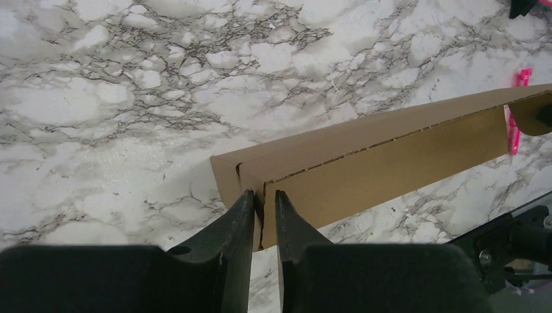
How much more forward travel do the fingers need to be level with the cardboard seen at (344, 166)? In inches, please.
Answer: roughly 2.1 inches
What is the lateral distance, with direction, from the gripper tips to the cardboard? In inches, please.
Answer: right: 2.3 inches
